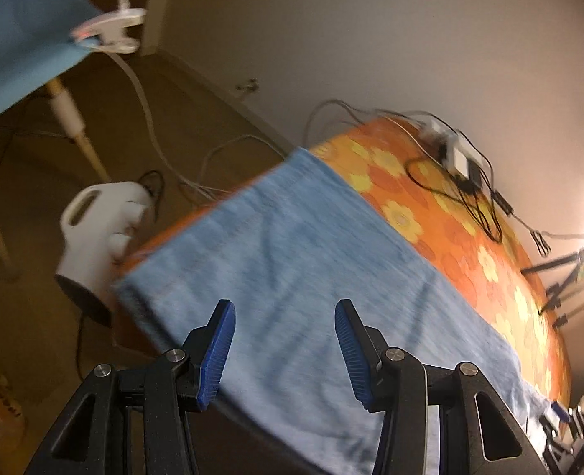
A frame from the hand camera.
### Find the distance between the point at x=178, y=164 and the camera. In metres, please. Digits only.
0.618

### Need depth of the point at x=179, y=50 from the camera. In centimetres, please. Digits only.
77.6

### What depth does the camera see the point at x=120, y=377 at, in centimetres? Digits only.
6.2

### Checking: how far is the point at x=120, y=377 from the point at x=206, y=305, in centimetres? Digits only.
10.0

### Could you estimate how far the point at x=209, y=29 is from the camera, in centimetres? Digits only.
64.4

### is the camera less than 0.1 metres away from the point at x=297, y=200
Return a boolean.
False

